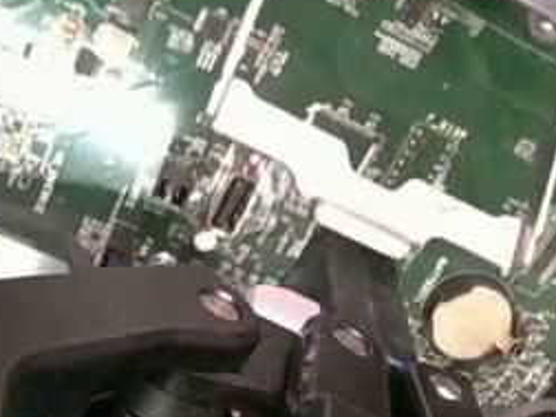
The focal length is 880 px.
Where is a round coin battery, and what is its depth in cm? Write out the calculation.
Position in the image: (475, 318)
Edges: (427, 329), (512, 305)
Span in the image = √((512 − 427)² + (329 − 305)²) = 88 px
Physical span ≈ 2.1 cm
Depth = focal length × physical span ÷ span in the image = 880 × 2.1 ÷ 88 = 21.0 cm
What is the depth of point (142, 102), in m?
0.187
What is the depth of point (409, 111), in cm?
18.9
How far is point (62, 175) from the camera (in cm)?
19.6
